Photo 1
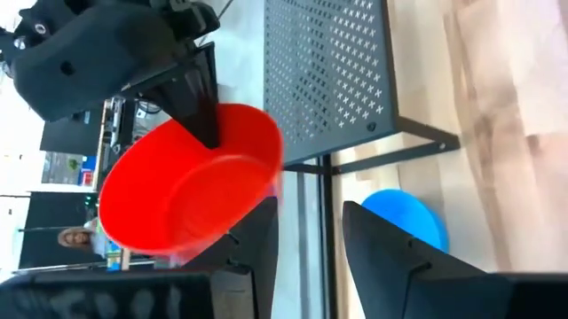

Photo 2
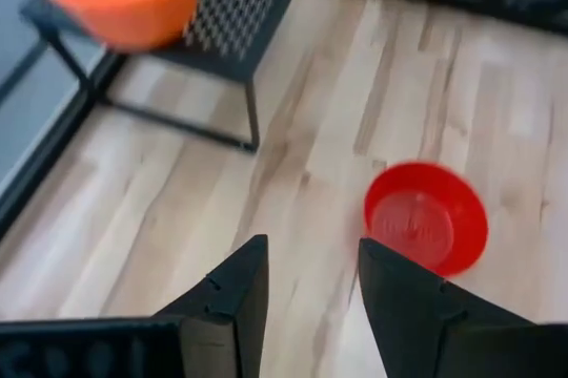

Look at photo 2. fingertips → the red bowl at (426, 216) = 29.2 cm
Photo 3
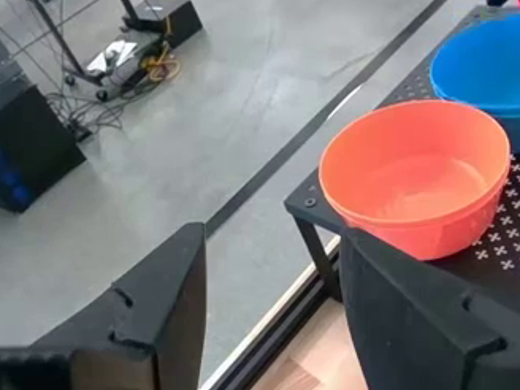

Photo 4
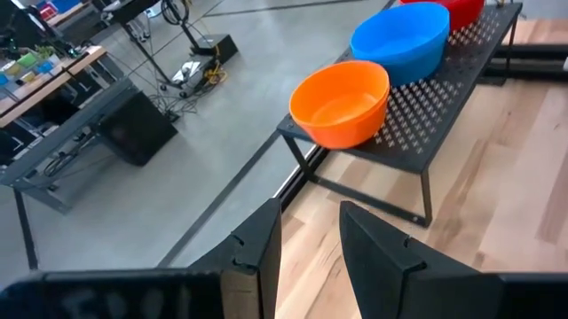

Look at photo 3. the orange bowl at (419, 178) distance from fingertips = 29.1 cm
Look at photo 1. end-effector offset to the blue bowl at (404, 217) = right by 14.2 cm / down by 13.9 cm / forward by 22.9 cm
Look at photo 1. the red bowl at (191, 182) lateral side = left
